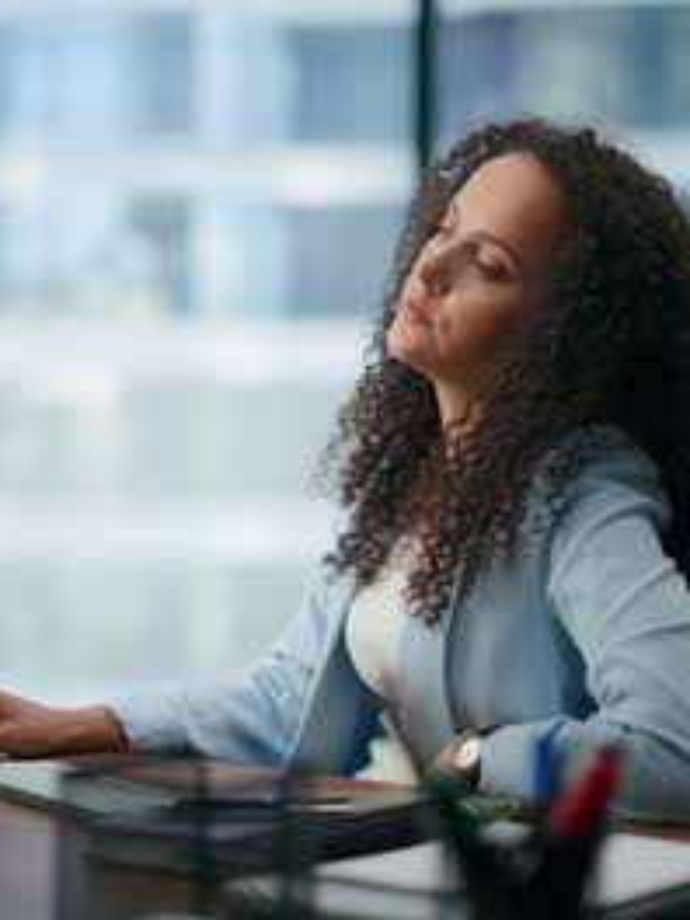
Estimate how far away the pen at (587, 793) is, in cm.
67.3
